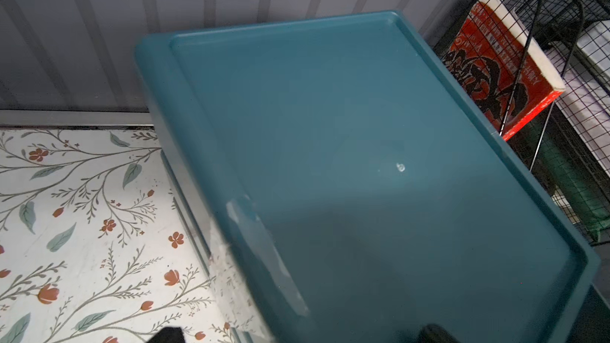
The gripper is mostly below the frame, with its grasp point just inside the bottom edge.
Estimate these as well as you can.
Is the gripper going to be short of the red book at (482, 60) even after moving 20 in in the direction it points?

No

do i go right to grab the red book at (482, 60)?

Yes

